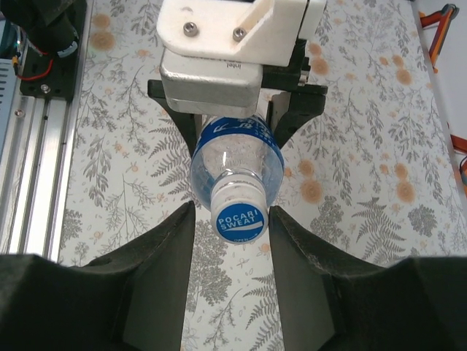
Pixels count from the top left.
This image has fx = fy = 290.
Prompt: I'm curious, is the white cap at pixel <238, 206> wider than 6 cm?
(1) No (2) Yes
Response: 1

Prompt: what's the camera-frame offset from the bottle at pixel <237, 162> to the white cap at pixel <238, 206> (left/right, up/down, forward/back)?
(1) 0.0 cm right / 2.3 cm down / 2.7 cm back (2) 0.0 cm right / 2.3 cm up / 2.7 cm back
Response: 1

